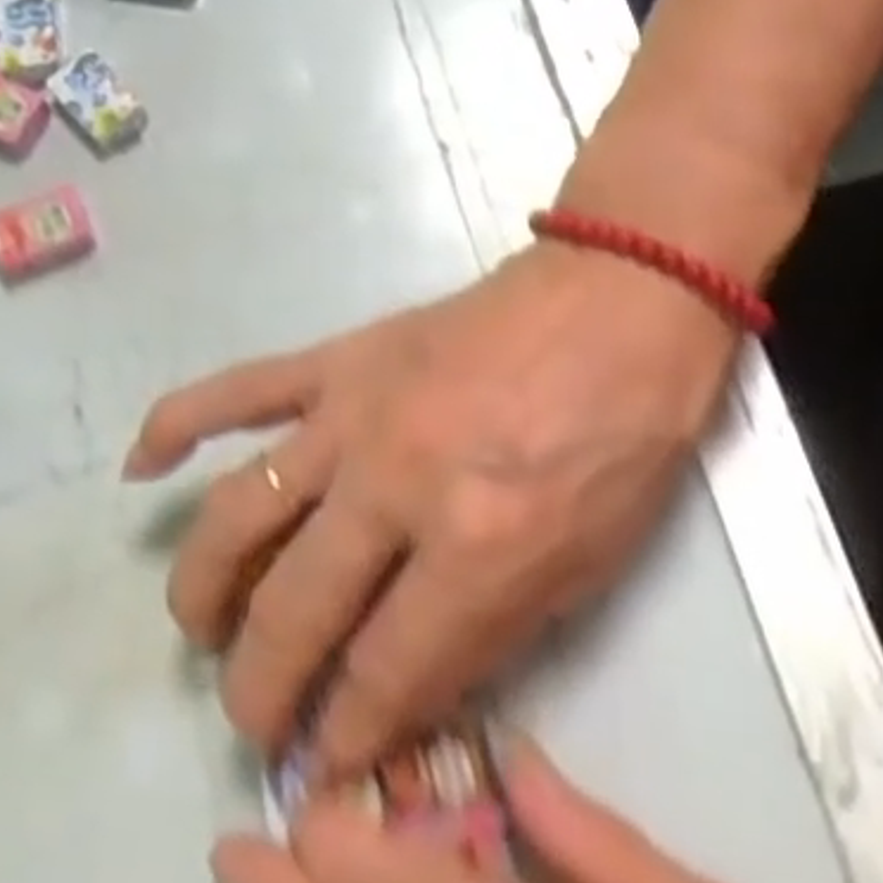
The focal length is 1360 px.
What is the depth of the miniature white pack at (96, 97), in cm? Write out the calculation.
Opposite edges: (65, 63), (131, 144)
Real span ≈ 2.9 cm
Span in the image = √((131 − 65)² + (144 − 63)²) = 104 px
Depth = focal length × real span / span in the image = 1360 × 2.9 / 104 = 37.9 cm
